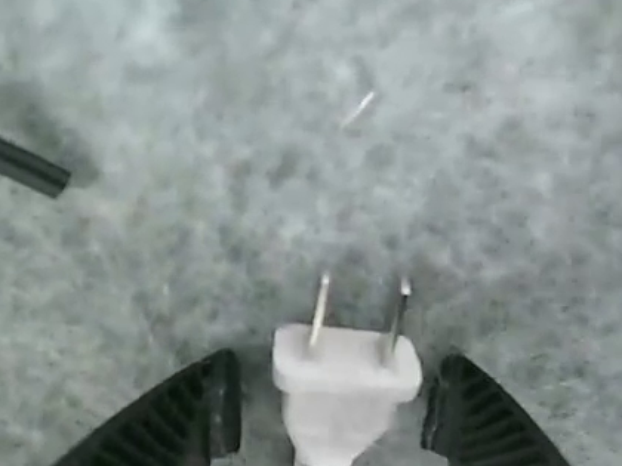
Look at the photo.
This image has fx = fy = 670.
Prompt: Distance of the surface at (535, 15) from the lens in centimeters?
Response: Estimated at 10.1 centimetres.

Prompt: Let me check the distance from the surface at (368, 8) to the surface at (535, 15). I need it in centimeters.
Response: Around 2.5 centimetres.

Prompt: Give me the depth of the surface at (483, 73). I need it in centimeters.
Response: Roughly 10.4 centimetres from the viewpoint.

Prompt: how far away is the surface at (368, 8) from the camera in this shot
I need it in centimeters.
Response: Around 9.9 centimetres.

